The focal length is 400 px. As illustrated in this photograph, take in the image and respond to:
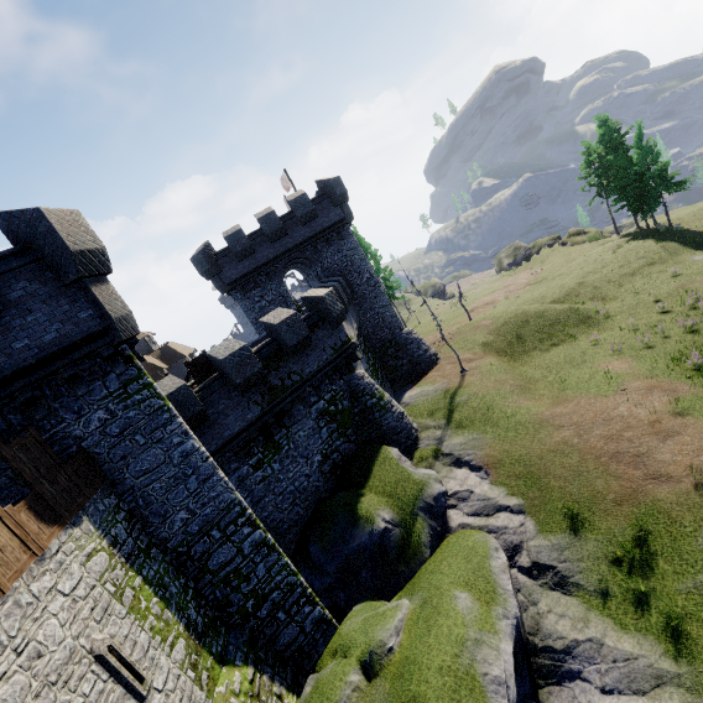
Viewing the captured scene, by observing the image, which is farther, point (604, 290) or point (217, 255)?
point (604, 290)

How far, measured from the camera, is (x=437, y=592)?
1275cm

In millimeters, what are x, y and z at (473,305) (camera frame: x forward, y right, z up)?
(51410, 16126, 6099)

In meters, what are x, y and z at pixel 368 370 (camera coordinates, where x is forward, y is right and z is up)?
(25.83, 1.14, -1.26)

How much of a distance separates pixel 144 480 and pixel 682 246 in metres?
40.7

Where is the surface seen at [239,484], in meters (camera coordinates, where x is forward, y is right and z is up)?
(17.98, -4.97, -5.96)

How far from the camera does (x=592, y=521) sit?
1347cm

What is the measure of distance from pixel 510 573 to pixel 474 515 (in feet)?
9.17

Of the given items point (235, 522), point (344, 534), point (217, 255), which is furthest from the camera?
point (217, 255)

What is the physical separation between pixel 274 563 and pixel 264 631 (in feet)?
6.53

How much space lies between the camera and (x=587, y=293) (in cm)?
3253

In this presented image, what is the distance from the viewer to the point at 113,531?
10.1 meters

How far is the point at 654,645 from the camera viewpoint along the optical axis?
9682mm

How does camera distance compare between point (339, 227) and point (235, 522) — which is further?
point (339, 227)

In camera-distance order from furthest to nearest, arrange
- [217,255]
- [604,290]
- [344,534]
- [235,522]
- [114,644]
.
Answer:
1. [604,290]
2. [217,255]
3. [344,534]
4. [235,522]
5. [114,644]

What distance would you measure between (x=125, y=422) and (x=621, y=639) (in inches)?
580

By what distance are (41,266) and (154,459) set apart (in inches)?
228

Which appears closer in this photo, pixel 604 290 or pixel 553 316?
pixel 553 316

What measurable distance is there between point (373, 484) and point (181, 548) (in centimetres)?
940

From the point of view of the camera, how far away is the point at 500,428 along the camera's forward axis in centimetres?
1958

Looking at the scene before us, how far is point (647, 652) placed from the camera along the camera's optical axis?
381 inches

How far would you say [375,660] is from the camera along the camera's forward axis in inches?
435

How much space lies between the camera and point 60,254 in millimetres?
10225
